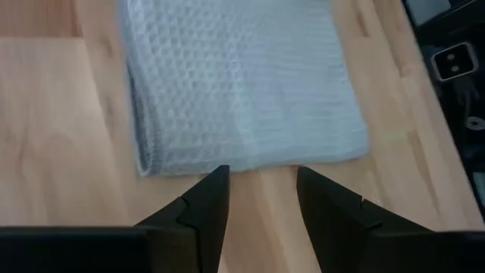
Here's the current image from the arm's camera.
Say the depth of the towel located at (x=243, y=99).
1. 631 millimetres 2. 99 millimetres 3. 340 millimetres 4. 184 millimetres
4
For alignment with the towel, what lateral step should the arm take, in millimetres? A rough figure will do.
11 millimetres left
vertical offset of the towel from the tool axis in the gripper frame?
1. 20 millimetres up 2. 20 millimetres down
1
